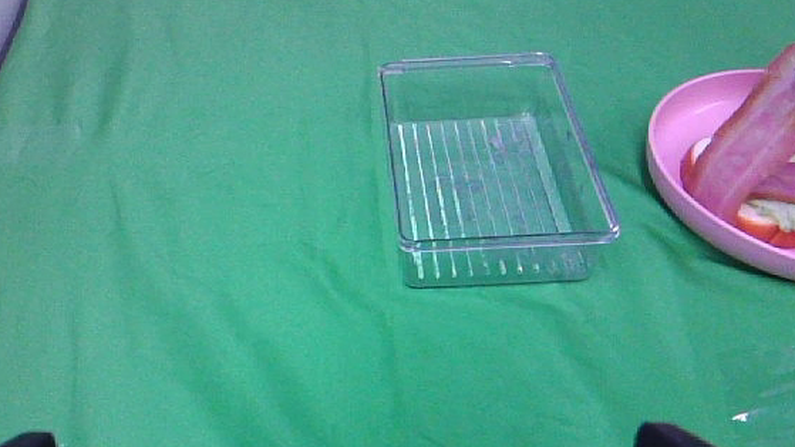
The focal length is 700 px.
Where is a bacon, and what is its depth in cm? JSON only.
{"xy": [761, 137], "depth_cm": 45.7}
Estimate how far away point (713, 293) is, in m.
0.451
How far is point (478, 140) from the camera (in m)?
0.552
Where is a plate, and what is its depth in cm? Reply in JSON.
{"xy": [687, 116], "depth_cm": 54.2}
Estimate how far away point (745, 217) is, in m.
0.463
